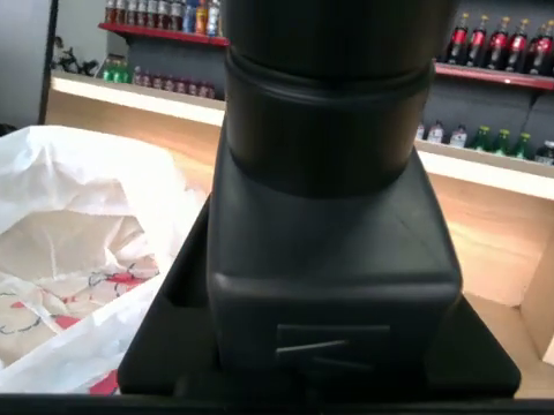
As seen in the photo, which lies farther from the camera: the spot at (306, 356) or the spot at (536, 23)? The spot at (536, 23).
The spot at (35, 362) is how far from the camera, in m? 0.227 metres.
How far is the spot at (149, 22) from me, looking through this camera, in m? 2.057 metres.
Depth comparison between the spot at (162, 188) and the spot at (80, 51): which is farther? The spot at (80, 51).
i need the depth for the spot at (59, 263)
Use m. 0.397 metres.
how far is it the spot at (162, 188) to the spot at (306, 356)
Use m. 0.339 metres.
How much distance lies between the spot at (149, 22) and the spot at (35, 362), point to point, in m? 2.226 metres.
